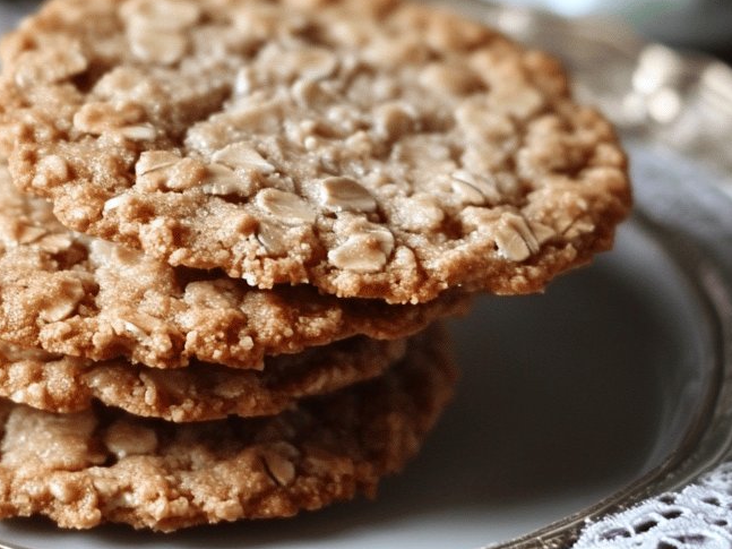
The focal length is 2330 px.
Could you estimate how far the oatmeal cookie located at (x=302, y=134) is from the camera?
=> 30.1 cm.
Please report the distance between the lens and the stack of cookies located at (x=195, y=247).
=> 28.0 cm.
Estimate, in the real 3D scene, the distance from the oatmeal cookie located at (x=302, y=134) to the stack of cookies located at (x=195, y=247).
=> 2.9 cm.
